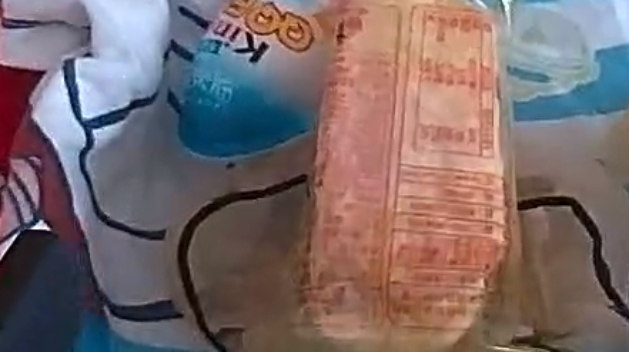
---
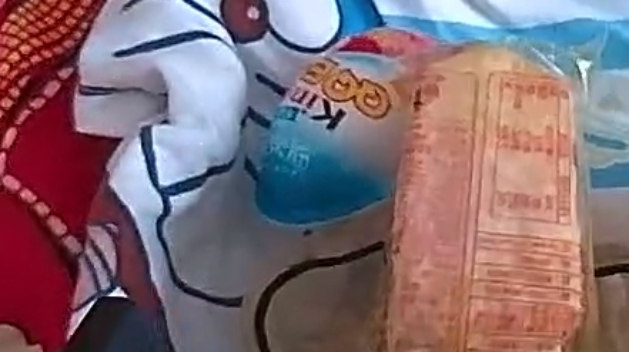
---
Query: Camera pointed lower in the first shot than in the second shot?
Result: yes
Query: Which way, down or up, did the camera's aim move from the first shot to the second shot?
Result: up
